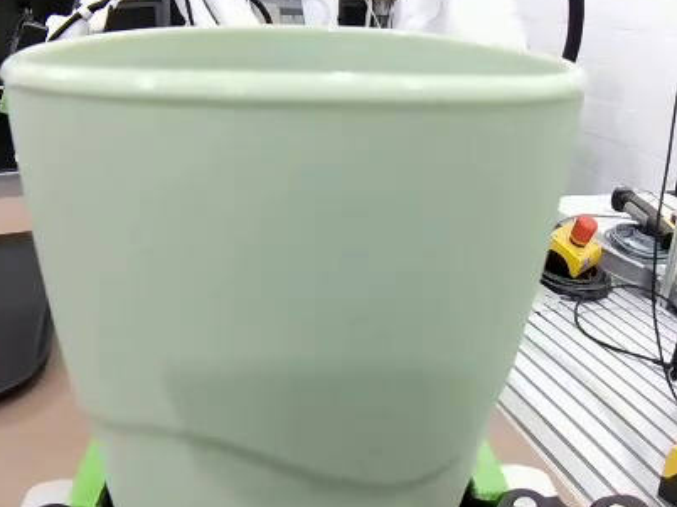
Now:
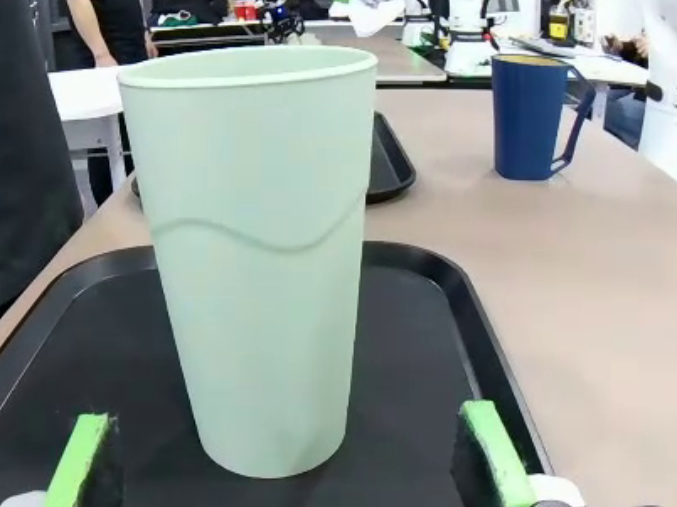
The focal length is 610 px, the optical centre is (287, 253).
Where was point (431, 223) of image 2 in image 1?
[39, 442]
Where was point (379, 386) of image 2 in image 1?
out of view
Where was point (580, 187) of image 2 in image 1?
hidden
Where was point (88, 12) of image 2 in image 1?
out of view
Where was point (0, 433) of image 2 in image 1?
out of view
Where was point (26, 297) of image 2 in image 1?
out of view
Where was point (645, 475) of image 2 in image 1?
out of view
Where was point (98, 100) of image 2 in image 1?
out of view
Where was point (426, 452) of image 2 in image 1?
out of view
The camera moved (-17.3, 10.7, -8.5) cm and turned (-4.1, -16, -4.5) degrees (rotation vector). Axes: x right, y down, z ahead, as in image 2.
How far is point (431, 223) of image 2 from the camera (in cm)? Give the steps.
Match in image 1: (39, 442)
Lens distortion: too large to triangulate
Depth ≈ 47.0 cm
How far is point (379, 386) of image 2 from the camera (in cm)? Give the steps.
Match in image 1: out of view, so can't triangulate
Depth ≈ 28.4 cm
